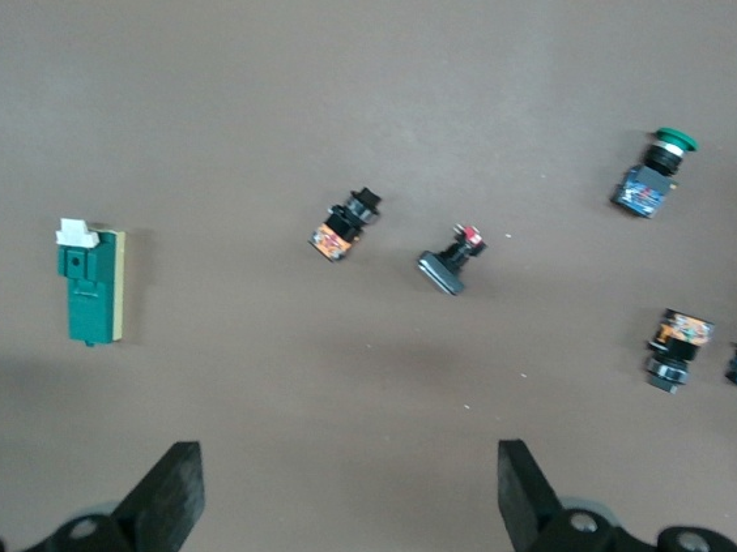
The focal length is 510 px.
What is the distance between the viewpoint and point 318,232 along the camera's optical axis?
0.50m

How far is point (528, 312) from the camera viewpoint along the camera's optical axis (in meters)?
0.51

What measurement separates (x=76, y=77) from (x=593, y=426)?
0.65m

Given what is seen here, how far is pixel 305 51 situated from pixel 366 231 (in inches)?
7.40

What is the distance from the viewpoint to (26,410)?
0.60 metres

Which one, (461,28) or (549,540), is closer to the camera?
(549,540)

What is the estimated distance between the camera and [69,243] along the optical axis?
506 millimetres

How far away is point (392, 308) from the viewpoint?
1.730 feet

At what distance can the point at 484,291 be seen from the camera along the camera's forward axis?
1.680ft

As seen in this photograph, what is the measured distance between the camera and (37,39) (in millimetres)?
531

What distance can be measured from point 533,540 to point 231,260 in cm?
47.6

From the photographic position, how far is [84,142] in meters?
0.54

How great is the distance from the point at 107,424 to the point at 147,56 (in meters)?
0.41

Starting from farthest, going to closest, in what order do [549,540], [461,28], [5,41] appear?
[5,41], [461,28], [549,540]

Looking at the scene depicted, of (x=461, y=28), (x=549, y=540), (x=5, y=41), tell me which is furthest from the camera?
(x=5, y=41)

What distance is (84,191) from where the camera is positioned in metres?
0.55

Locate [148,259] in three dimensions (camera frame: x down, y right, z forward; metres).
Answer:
(-0.018, -0.238, 0.554)

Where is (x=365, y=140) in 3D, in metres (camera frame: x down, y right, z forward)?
(-0.136, -0.003, 0.505)

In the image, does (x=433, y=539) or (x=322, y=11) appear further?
(x=433, y=539)

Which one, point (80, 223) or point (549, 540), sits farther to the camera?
point (80, 223)

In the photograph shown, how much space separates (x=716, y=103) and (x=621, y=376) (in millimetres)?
277

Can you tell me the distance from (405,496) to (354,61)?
1.517ft

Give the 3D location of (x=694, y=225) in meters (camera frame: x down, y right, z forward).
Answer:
(-0.049, 0.315, 0.475)
